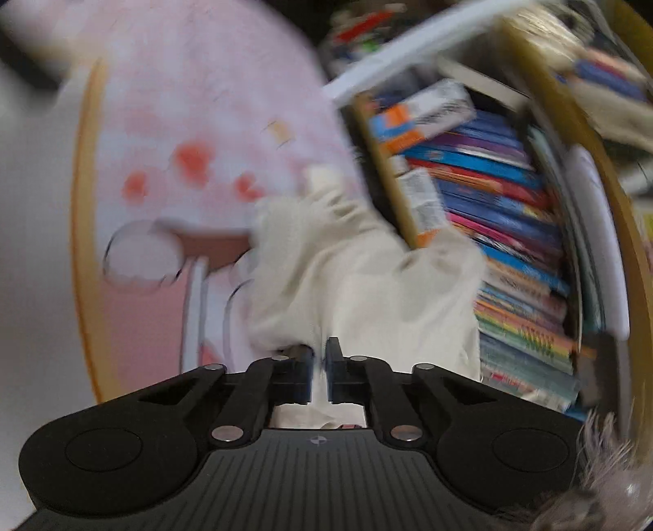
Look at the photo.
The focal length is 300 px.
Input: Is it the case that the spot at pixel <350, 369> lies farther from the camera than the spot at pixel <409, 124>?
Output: no
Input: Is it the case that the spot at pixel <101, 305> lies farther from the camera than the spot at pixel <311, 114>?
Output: no
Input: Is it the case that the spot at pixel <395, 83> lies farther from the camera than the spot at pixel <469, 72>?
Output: yes
